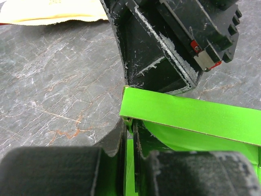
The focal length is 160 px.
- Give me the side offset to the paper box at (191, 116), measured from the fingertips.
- 35 millimetres right.
